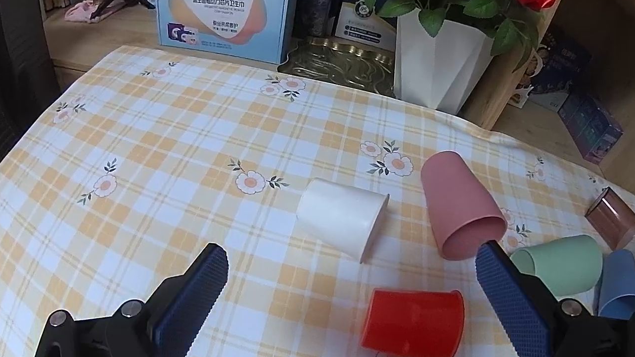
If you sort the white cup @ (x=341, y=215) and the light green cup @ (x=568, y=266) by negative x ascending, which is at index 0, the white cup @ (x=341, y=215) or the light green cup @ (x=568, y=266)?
the light green cup
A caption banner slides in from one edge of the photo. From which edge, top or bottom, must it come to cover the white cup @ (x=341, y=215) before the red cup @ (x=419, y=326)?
top
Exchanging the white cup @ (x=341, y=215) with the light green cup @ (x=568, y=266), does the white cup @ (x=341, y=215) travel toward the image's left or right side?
right
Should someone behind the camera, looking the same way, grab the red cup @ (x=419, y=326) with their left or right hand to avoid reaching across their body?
right
